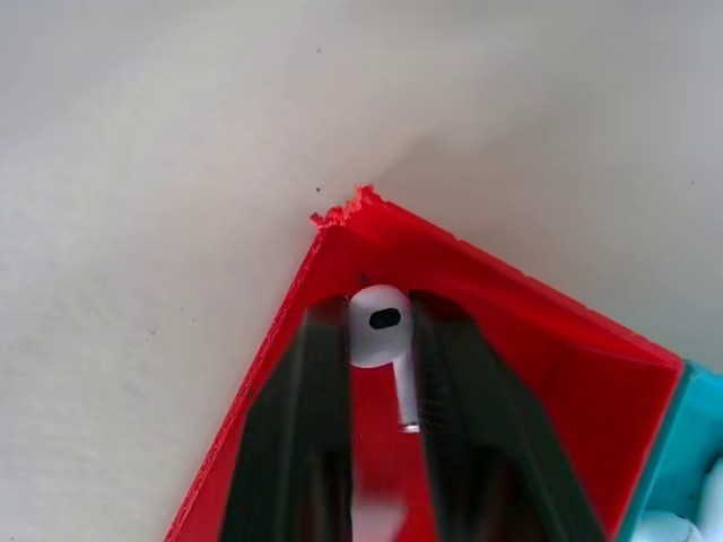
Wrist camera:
Distance of point <38, 409> from the lens?

101 mm.

Give me the range from the camera to point <629, 245>.

123 mm.

Give an estimate of the distance between point <272, 113> and point <450, 112>.

45 mm.

Work out how far point <57, 169> is from the camera's viewpoint.

102 mm.

Find the distance between point <43, 438> and the camera.

102 mm.

Looking at this photo, what's the depth of point <629, 460>?

89 mm.

